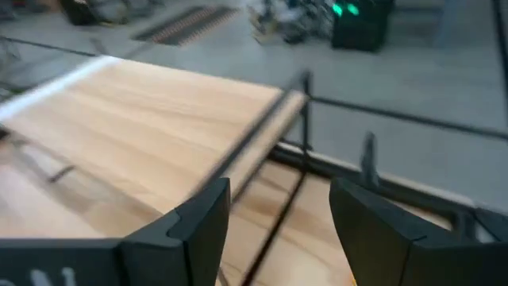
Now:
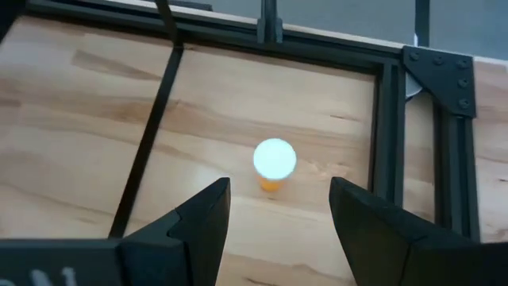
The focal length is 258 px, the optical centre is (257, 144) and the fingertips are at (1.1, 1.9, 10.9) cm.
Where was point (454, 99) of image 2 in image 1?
out of view
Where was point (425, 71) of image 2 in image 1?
[495, 226]
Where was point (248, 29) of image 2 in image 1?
[353, 172]
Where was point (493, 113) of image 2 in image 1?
out of view
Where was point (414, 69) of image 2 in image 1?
[486, 223]
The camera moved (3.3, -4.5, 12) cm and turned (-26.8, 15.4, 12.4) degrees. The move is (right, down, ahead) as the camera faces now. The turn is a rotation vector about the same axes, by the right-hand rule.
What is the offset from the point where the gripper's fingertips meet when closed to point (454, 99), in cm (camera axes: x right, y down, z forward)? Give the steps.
In image 1: out of view, so can't triangulate
Depth ≈ 21.0 cm
Right of the camera ≈ 16.2 cm
Down from the camera ≈ -3.7 cm
Offset = (right, down, depth) - fingertips = (16.2, -3.7, 21.0) - (1.1, 1.9, 10.9) = (15.1, -5.6, 10.1) cm
Between the fingers? no
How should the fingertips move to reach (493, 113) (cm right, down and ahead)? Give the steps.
In image 1: out of view, so can't triangulate
Depth ≈ 22.1 cm
Right of the camera ≈ 20.4 cm
Down from the camera ≈ -2.7 cm
Offset = (right, down, depth) - fingertips = (20.4, -2.7, 22.1) - (1.1, 1.9, 10.9) = (19.3, -4.6, 11.2) cm
Between the fingers? no
